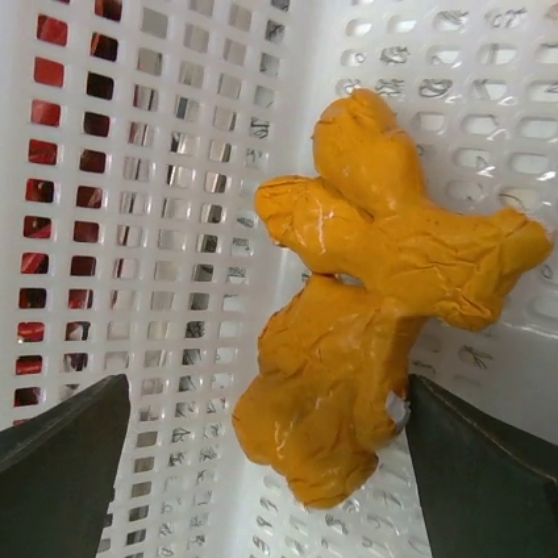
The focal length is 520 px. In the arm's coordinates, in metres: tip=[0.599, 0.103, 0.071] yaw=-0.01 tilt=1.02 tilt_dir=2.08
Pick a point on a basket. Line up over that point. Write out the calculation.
Basket: pixel (112, 198)
Spot straight below the gripper: (295, 382)
Gap right in the image ~ -0.043 m
Gap up in the image ~ 0.057 m
Image right, in the arm's axes = (cos(yaw), sin(yaw)) = (cos(-0.01), sin(-0.01)) = (1.000, -0.010)
Image up, in the arm's axes = (-sin(yaw), cos(yaw)) = (0.010, 1.000)
Move = gap right * image right + gap up * image up = -0.043 * (1.000, -0.010) + 0.057 * (0.010, 1.000) = (-0.042, 0.057) m
Goal = tip + move = (0.599, 0.103) + (-0.042, 0.057) = (0.557, 0.160) m
Distance to move = sqrt((-0.042)**2 + 0.057**2) = 0.071 m
Lined up before moving (within 0.02 m)? 0.071 >= 0.02, so no
